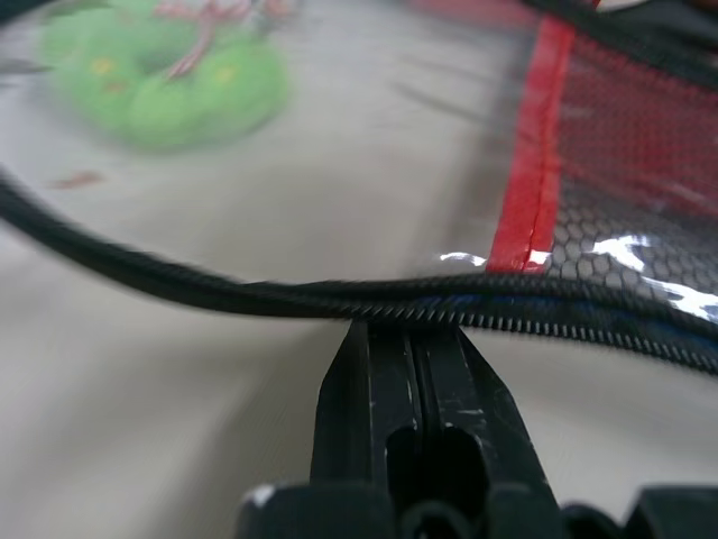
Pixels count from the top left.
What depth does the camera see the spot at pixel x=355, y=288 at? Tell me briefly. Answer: The distance between the lens and the spot at pixel x=355, y=288 is 2.9 in.
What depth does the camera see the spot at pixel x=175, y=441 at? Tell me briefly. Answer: The distance between the lens and the spot at pixel x=175, y=441 is 3.8 in.
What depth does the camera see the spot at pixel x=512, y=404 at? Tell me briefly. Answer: The distance between the lens and the spot at pixel x=512, y=404 is 2.5 in.
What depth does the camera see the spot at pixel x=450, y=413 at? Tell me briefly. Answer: The distance between the lens and the spot at pixel x=450, y=413 is 2.4 in.
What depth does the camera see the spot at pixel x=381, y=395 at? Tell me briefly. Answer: The distance between the lens and the spot at pixel x=381, y=395 is 2.4 in.
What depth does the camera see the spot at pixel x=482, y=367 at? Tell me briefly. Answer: The distance between the lens and the spot at pixel x=482, y=367 is 2.7 in.
